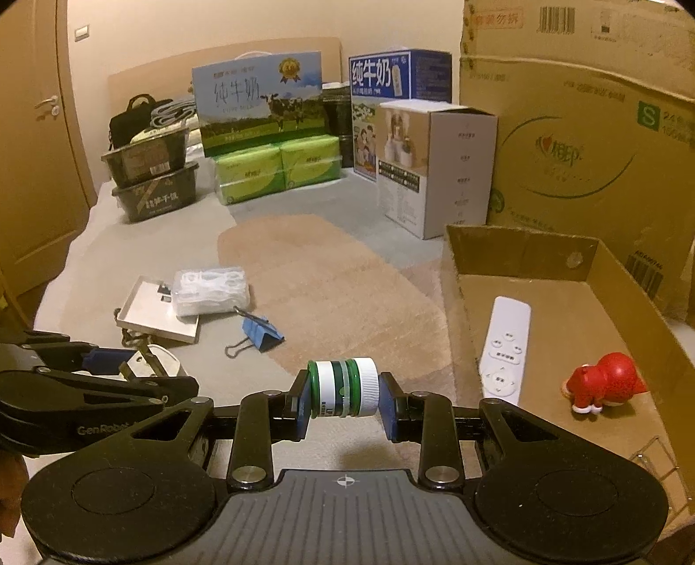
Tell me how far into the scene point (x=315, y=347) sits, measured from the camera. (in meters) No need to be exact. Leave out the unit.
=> 0.30
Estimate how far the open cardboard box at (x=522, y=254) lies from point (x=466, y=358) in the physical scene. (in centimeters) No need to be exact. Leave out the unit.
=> 21
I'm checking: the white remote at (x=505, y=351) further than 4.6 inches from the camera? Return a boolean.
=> true
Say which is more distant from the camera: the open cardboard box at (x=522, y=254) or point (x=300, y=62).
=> point (x=300, y=62)
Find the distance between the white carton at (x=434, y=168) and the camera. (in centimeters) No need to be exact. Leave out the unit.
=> 40
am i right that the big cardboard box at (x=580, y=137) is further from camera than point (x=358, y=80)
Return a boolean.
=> false
